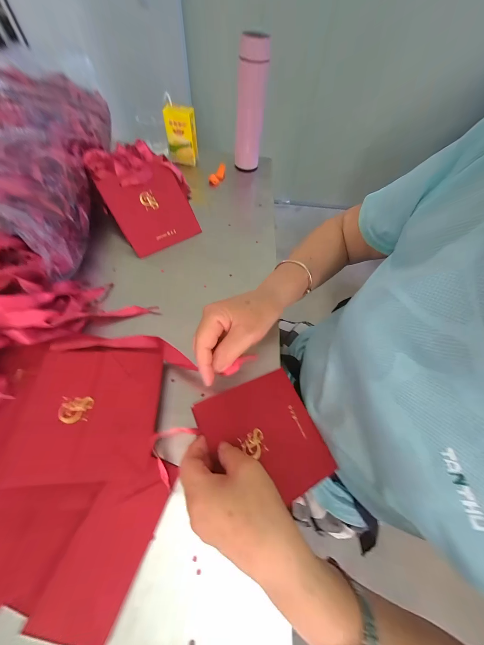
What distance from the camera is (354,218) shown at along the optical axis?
31.1 cm

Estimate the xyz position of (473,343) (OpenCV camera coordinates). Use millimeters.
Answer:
(156, 15, 145)

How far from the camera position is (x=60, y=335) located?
29.7 centimetres

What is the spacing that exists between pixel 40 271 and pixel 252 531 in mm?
392

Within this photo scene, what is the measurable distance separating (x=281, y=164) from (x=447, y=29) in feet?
2.753

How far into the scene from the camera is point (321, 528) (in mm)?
367

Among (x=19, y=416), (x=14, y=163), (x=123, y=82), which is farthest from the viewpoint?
(x=123, y=82)

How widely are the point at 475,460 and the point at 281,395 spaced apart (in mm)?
186

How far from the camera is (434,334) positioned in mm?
165

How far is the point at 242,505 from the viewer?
167mm

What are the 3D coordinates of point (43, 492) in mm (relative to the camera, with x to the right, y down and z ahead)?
(-197, 169, 213)

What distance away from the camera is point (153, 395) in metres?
0.278

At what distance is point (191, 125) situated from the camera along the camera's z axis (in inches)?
20.10

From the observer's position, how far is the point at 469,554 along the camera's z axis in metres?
0.137

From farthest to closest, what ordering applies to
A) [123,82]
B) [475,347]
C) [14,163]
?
[123,82]
[14,163]
[475,347]

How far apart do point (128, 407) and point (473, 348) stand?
1.080ft

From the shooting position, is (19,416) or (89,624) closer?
(89,624)

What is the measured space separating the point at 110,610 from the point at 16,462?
16.6cm

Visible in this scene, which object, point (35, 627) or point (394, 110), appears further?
point (394, 110)

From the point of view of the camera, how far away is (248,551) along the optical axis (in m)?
0.155

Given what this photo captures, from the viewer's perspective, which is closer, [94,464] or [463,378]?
[463,378]

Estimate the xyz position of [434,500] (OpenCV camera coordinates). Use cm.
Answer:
(13.8, 12.8, 15.4)

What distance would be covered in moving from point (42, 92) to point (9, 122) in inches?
5.70
